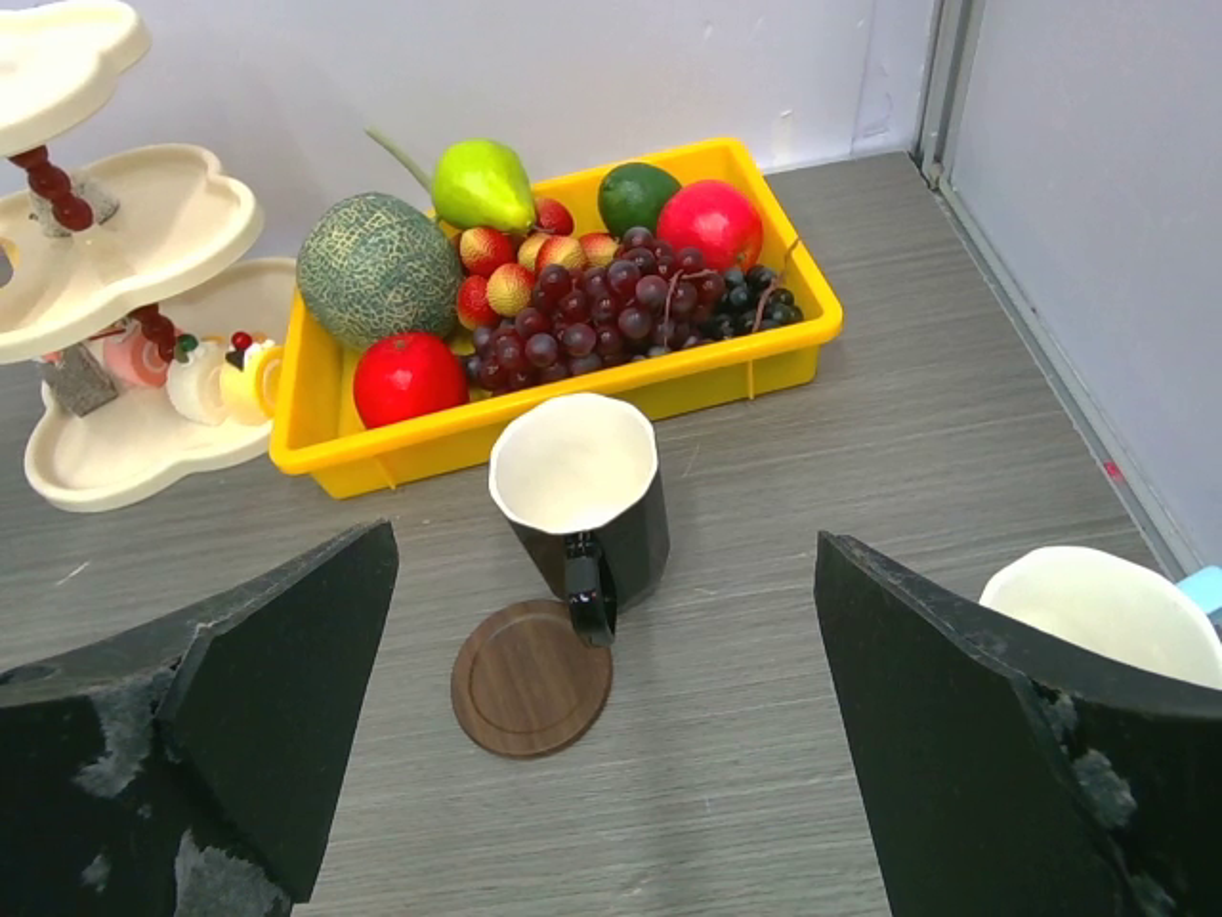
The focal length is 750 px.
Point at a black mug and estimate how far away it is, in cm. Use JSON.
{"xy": [575, 476], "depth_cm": 37.6}
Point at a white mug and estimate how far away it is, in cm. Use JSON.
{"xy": [1083, 597], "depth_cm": 29.2}
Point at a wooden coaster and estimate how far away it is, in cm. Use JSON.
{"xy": [527, 682], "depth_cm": 40.4}
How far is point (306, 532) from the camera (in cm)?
50.3
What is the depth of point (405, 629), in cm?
44.4
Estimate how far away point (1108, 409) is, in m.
0.494
